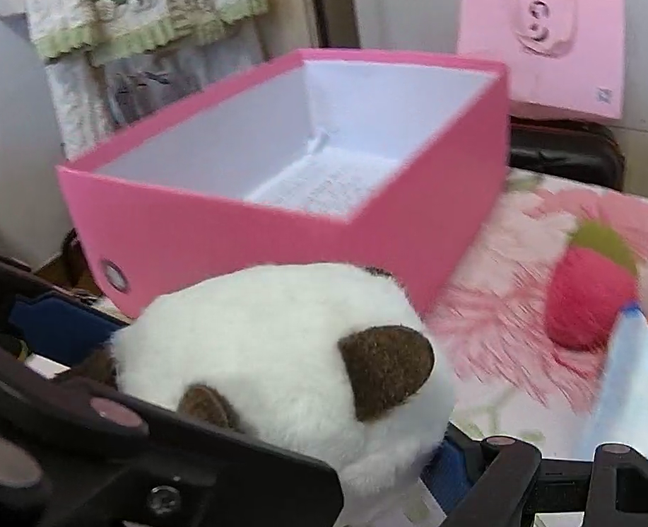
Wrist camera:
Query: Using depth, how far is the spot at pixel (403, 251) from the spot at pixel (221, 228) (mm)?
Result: 85 mm
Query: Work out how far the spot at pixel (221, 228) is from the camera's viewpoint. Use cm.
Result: 22.9 cm
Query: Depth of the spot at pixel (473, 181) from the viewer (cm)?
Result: 33.2 cm
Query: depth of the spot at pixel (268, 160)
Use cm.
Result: 47.5 cm
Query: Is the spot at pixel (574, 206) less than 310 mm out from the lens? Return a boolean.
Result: False
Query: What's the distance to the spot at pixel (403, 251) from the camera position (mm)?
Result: 248 mm
